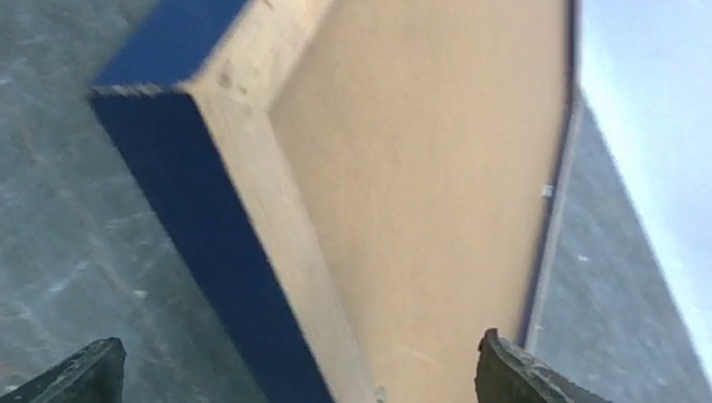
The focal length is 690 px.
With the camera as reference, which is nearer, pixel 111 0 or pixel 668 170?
pixel 111 0

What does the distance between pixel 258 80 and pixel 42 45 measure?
0.223 metres

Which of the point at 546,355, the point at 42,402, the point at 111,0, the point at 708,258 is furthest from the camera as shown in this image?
the point at 708,258

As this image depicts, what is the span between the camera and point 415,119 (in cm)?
22.4

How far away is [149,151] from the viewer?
0.358 feet

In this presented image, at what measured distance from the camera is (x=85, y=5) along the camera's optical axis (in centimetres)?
32.1

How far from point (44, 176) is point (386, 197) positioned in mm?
157

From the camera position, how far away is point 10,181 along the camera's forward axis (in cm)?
26.7

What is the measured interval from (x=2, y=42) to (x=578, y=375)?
0.414 m

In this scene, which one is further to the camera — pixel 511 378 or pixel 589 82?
pixel 589 82

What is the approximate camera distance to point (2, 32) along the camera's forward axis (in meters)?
0.288

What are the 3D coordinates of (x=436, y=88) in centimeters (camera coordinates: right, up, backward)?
(2.7, 3.7, -24.2)

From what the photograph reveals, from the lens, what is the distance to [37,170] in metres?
0.276

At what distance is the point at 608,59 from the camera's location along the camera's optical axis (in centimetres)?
66.6

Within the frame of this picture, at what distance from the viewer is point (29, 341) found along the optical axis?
249 millimetres

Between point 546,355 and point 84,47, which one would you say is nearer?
point 84,47

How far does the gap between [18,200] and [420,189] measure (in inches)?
6.25

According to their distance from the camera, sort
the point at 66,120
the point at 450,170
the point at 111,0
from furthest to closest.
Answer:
the point at 111,0, the point at 66,120, the point at 450,170

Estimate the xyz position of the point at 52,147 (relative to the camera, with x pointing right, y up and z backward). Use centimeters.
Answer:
(-12.7, 2.2, -28.4)

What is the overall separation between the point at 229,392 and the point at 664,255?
489mm

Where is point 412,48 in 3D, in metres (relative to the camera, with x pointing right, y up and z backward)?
(0.017, 0.046, -0.219)

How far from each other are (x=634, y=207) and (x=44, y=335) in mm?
543

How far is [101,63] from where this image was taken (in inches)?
12.42
